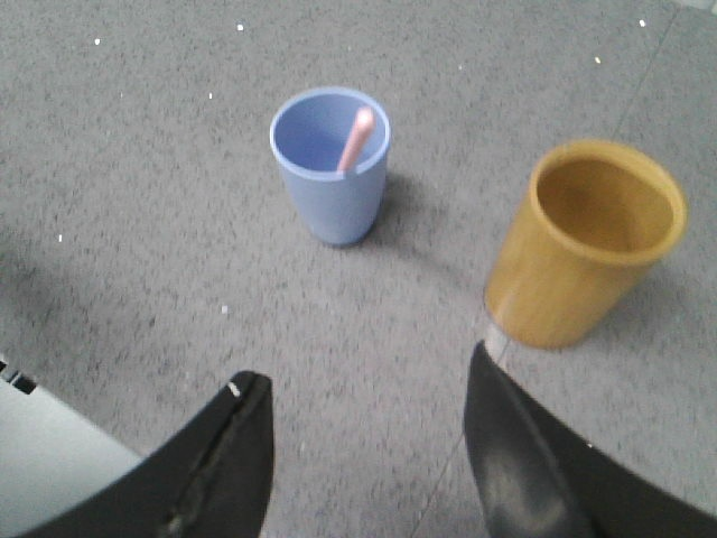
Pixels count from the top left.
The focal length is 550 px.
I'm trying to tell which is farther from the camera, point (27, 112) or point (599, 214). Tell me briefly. Of point (27, 112) and point (599, 214), the one farther from the camera is point (27, 112).
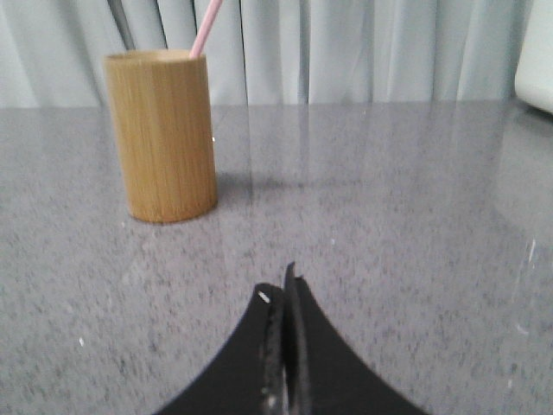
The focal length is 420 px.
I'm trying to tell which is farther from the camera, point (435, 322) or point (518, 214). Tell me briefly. Of point (435, 322) and point (518, 214), the one farther from the camera is point (518, 214).
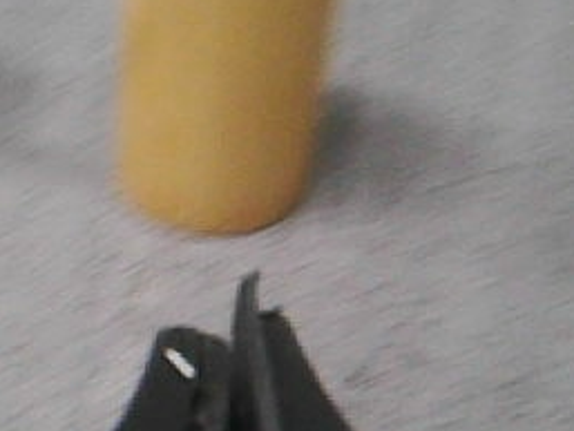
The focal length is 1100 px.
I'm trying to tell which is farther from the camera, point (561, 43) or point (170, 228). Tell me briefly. Of point (561, 43) and point (170, 228), the one farther from the camera is point (561, 43).
